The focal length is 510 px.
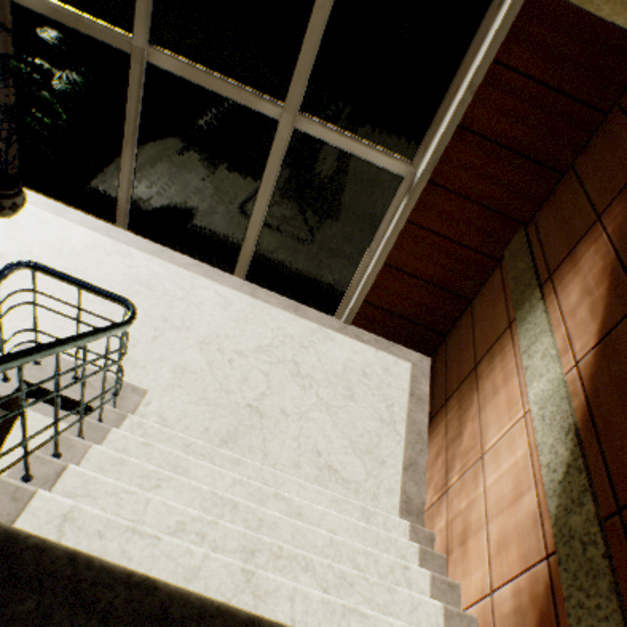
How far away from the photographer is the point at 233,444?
3.97m

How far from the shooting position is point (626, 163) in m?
3.47

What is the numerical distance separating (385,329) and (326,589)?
10.9 feet

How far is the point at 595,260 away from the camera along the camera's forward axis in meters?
3.30

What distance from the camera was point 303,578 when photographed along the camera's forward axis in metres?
2.65

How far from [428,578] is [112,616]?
1977mm

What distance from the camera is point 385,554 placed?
3.12 metres

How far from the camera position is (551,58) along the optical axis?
12.9 ft

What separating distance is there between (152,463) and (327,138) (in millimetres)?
3157

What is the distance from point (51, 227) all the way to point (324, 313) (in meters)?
2.94

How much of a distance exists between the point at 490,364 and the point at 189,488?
2.54 metres

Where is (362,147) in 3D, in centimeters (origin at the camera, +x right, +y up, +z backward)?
(44, 146, -471)

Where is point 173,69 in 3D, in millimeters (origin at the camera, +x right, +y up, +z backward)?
(-1224, 2100, -4653)

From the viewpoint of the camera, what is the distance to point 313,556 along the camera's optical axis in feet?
9.07

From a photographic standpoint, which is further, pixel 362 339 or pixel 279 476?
pixel 362 339

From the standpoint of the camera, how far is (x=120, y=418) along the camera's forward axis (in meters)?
3.60

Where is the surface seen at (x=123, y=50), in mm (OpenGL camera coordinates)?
(-1646, 2254, -4642)

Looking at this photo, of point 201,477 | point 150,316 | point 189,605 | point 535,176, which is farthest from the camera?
point 150,316

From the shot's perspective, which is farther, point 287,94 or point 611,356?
point 287,94

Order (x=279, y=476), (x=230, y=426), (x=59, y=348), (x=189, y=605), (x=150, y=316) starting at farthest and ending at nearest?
(x=150, y=316) → (x=230, y=426) → (x=279, y=476) → (x=59, y=348) → (x=189, y=605)

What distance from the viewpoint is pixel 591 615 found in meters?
2.05

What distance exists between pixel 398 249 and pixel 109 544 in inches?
145

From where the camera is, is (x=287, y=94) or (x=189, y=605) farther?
(x=287, y=94)
